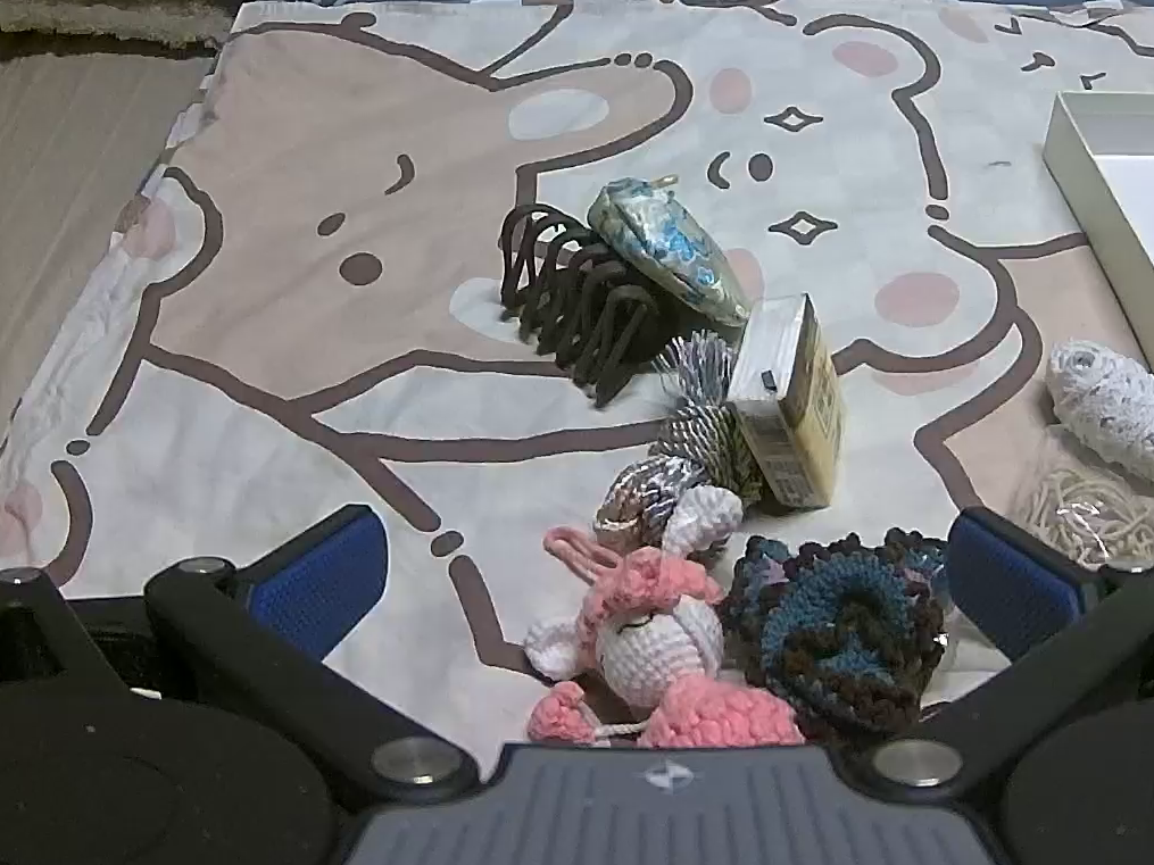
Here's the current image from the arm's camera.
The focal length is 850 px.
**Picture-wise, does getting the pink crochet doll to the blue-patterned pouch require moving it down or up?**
up

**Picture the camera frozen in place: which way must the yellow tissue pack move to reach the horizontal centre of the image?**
left

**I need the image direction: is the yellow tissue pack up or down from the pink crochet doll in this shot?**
up

